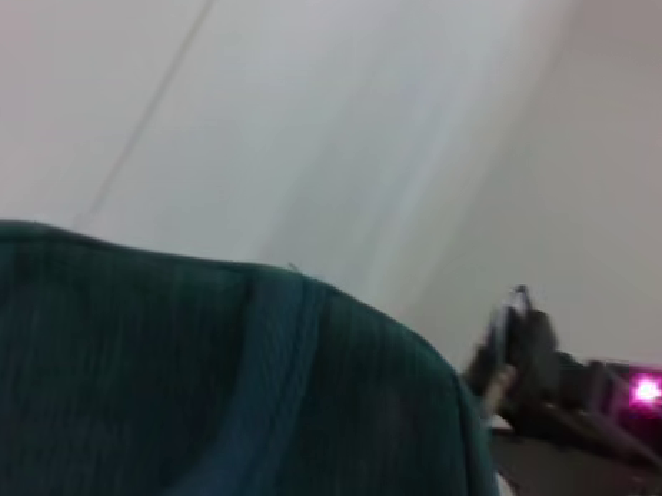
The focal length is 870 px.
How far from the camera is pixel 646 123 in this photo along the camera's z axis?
1531mm

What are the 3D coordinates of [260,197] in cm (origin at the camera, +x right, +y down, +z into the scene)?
(-6.8, -4.9, 84.3)

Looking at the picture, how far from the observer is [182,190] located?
2.351 ft

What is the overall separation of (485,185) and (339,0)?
794mm

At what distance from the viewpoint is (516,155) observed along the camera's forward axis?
154.5 centimetres

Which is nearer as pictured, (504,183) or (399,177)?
(399,177)

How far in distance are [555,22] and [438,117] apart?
395 millimetres

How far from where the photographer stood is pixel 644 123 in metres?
1.532

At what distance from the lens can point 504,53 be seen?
1.306 meters

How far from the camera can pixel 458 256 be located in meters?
1.517

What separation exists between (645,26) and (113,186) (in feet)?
3.956

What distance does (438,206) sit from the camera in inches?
54.58

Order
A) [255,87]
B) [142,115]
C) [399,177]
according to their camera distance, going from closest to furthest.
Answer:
[142,115], [255,87], [399,177]

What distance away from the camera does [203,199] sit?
0.753 metres

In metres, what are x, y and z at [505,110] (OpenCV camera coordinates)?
(0.287, -0.226, 1.463)

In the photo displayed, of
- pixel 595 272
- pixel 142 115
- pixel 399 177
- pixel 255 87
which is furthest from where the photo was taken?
pixel 595 272

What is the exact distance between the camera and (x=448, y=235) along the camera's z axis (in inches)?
59.64

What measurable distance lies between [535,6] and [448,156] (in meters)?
0.255

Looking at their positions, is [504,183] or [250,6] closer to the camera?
[250,6]

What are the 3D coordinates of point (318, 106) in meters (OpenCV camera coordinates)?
(-0.013, -0.139, 0.860)

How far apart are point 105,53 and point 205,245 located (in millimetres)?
264

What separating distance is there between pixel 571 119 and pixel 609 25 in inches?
6.92

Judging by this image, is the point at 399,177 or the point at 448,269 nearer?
the point at 399,177
